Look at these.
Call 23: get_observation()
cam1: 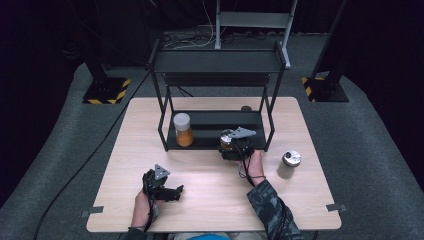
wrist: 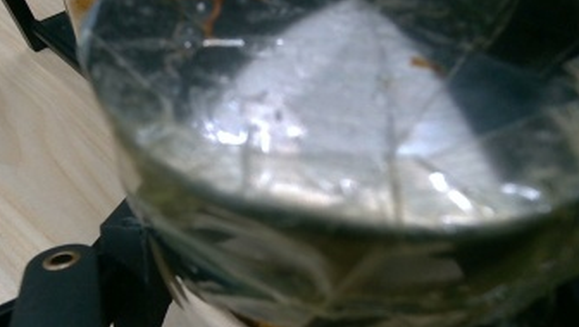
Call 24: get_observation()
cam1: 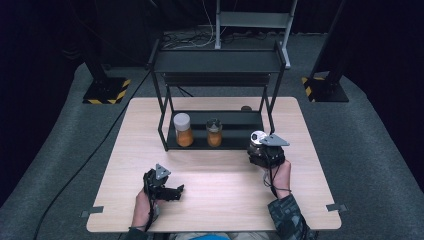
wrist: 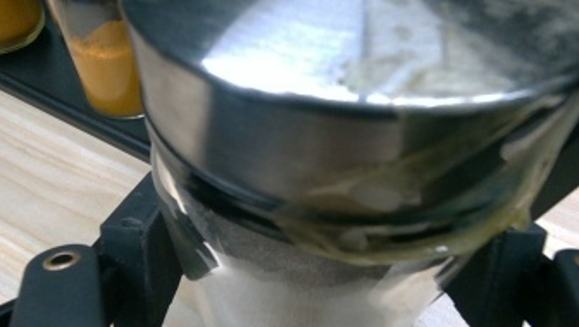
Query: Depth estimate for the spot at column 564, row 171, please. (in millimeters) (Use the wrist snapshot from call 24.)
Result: 95 mm.
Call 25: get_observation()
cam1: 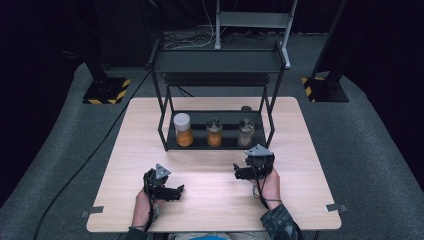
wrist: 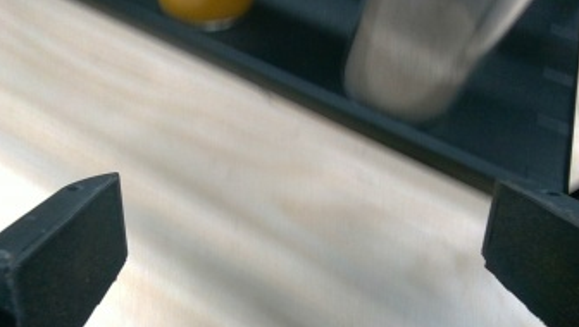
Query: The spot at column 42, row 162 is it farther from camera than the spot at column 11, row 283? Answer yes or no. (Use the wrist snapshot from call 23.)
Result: Yes.
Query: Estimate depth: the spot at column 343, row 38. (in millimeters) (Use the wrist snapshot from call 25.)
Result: 244 mm.
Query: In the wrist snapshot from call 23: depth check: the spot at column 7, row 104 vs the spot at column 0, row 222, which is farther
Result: The spot at column 7, row 104.
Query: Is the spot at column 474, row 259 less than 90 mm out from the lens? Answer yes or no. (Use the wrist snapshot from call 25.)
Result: No.
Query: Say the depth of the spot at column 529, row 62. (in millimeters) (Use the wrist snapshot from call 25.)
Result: 262 mm.
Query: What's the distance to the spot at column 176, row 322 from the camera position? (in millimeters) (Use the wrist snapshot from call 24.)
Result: 158 mm.
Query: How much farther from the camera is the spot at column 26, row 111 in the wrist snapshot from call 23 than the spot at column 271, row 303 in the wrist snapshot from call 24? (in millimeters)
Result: 159 mm.
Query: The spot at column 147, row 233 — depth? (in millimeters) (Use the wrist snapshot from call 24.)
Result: 68 mm.
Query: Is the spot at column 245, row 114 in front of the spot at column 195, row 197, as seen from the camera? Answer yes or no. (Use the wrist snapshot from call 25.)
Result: No.
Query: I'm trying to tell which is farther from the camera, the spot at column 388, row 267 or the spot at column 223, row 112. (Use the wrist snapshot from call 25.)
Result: The spot at column 223, row 112.
